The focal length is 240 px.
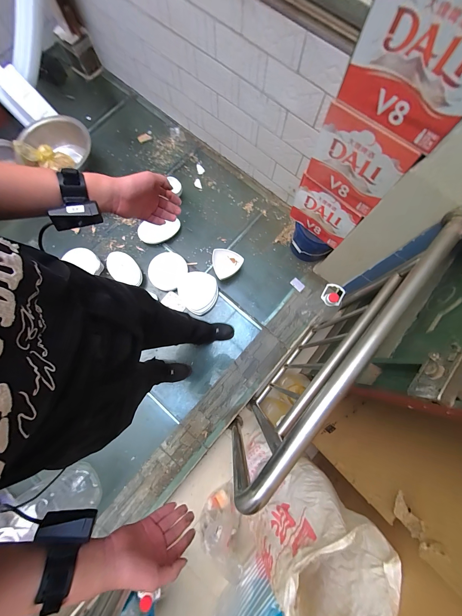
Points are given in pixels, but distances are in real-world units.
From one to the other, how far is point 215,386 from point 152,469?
20.76 inches

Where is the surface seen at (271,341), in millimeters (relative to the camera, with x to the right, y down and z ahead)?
(231, 194, 1404)

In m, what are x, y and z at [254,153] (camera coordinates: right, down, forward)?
(0.138, -0.922, 1.459)

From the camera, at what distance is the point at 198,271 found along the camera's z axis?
1.458 metres

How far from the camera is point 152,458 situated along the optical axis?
4.221 ft

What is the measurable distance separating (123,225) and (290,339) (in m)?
1.267

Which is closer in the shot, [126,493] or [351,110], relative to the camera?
[351,110]

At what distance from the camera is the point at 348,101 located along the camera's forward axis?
674mm

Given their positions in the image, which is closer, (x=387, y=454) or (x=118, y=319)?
(x=118, y=319)

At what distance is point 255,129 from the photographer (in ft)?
4.273

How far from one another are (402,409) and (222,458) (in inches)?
37.93

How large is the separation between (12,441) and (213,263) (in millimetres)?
1321

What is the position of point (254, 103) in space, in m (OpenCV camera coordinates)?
(0.111, -0.988, 1.176)

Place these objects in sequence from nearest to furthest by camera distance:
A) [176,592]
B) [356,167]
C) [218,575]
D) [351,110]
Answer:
[351,110]
[356,167]
[218,575]
[176,592]

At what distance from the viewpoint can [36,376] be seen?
0.246 meters

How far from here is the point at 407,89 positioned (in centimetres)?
58.0

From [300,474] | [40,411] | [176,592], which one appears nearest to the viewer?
[40,411]

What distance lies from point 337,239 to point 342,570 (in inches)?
49.88

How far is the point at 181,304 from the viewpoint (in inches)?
56.90

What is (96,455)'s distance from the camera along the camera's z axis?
1.275m

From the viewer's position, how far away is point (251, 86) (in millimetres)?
1118

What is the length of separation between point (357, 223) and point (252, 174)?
0.892 m

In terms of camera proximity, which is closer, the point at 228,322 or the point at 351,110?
the point at 351,110
